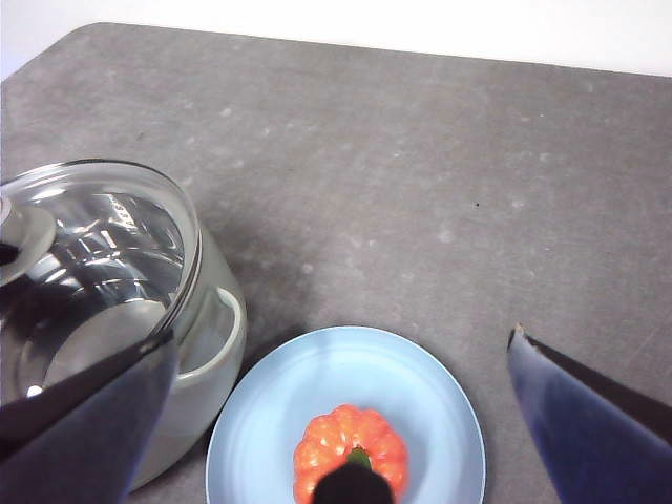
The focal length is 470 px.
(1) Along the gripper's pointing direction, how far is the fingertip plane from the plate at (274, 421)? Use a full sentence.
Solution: Depth-wise, along the approach, the plate at (274, 421) lies in front of the fingers by 190 mm.
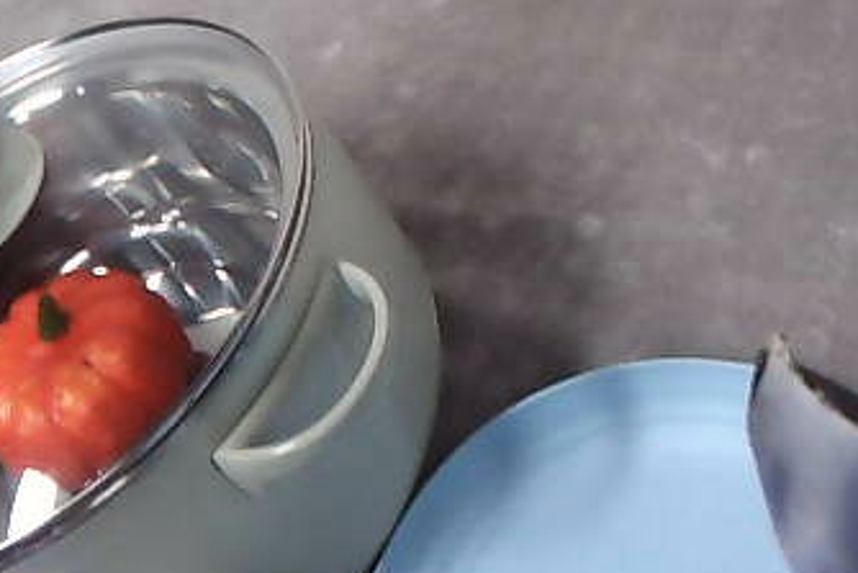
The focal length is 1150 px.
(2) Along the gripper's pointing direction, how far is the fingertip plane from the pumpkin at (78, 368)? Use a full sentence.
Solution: Depth-wise, along the approach, the pumpkin at (78, 368) lies in front of the fingers by 239 mm.
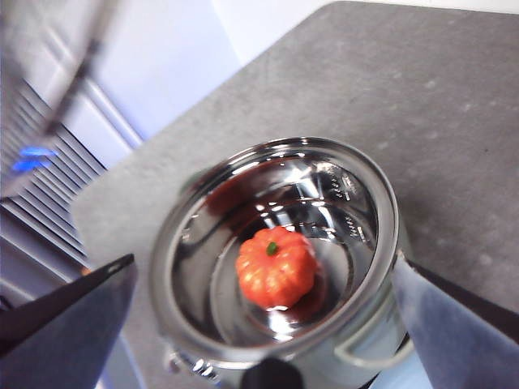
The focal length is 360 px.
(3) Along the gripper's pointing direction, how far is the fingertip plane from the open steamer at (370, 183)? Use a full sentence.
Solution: Depth-wise, along the approach, the open steamer at (370, 183) lies in front of the fingers by 200 mm.
